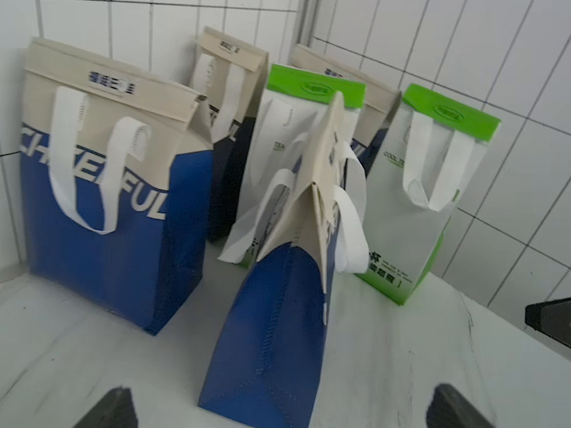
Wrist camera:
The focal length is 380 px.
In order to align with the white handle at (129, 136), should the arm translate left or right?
Left.
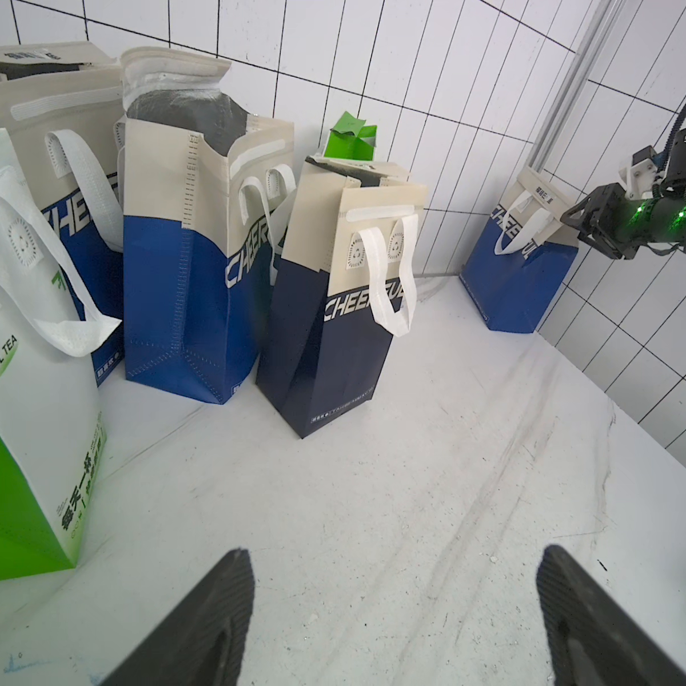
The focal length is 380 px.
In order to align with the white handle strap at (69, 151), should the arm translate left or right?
Left.
